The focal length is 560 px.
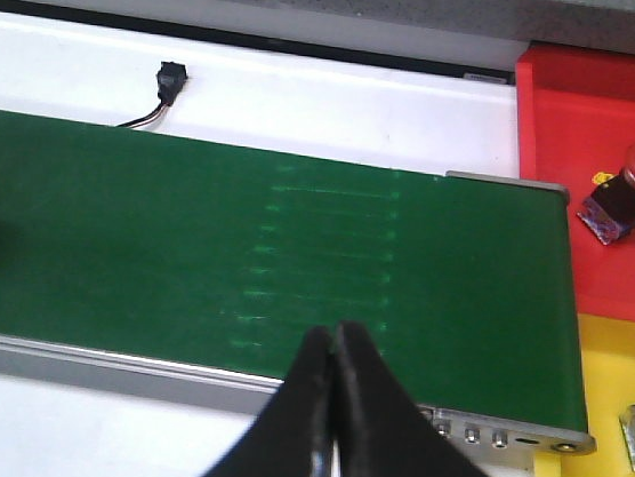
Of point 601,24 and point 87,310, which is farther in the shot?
point 601,24

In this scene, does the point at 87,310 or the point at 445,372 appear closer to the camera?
the point at 445,372

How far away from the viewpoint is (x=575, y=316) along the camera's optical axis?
1.015 ft

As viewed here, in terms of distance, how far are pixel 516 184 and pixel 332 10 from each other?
22.6cm

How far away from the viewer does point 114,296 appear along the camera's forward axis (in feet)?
1.046

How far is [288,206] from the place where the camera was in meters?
0.351

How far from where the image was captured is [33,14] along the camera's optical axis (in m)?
0.554

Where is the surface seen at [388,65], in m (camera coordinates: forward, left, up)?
(0.522, -0.068, 0.163)

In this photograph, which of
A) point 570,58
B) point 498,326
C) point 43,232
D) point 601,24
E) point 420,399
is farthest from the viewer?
point 570,58

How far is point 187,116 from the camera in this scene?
0.483 metres

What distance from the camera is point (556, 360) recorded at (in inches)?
11.58

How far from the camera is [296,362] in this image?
0.314ft

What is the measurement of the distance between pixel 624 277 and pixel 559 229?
9.7cm

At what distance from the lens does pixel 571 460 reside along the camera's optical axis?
1.085ft

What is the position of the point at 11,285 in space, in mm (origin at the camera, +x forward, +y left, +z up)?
(323, 170, -26)

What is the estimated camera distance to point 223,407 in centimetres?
34.2

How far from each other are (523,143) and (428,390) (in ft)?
0.763

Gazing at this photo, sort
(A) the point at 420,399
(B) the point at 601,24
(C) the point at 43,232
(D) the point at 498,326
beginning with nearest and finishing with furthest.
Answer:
(A) the point at 420,399
(D) the point at 498,326
(C) the point at 43,232
(B) the point at 601,24

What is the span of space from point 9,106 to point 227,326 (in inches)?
12.77

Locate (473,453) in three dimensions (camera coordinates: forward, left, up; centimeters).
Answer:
(33.0, -9.1, -12.5)

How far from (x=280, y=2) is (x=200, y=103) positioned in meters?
0.111

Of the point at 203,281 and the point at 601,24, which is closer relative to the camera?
the point at 203,281

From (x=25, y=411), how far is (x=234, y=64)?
1.076 feet
